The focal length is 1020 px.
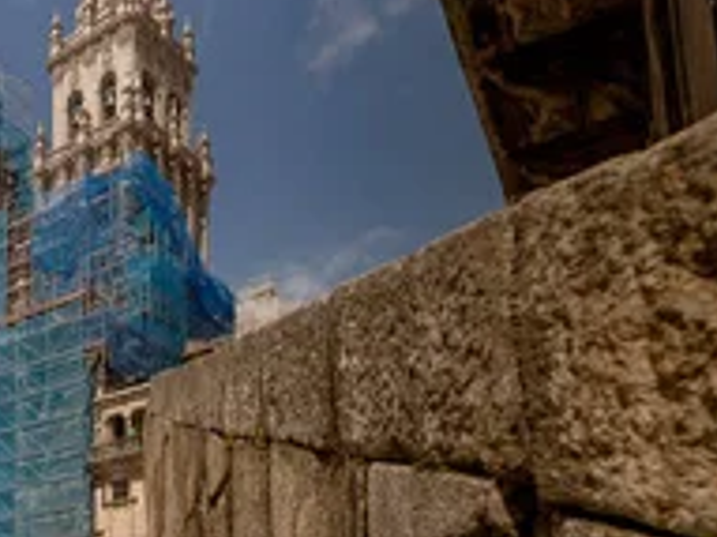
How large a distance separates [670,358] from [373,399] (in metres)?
0.58

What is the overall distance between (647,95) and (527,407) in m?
5.90

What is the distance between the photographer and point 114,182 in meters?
34.9

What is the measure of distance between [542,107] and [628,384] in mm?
6233

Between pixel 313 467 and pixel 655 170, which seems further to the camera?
pixel 313 467

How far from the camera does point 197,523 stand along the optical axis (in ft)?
8.72

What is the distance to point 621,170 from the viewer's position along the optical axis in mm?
948

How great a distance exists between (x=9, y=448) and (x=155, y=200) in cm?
991

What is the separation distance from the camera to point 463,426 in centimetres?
114

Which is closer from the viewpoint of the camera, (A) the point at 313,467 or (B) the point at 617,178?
(B) the point at 617,178

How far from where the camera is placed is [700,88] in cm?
476

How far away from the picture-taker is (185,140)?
48565 millimetres

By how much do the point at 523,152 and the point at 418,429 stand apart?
621cm

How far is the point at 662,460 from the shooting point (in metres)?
0.86

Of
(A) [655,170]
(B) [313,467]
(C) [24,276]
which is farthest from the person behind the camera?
(C) [24,276]

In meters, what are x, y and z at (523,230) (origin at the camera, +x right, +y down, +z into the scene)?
(0.14, -0.03, 1.06)

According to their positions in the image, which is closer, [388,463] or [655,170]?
[655,170]

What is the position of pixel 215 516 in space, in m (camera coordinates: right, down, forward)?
(-0.33, 0.58, 2.37)

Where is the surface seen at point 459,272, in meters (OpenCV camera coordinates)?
(0.10, 0.01, 1.17)

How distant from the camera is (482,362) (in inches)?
43.7

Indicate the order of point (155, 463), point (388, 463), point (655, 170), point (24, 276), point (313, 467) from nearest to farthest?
point (655, 170)
point (388, 463)
point (313, 467)
point (155, 463)
point (24, 276)

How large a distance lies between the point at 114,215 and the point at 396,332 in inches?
1348

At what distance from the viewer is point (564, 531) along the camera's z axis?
0.98 meters
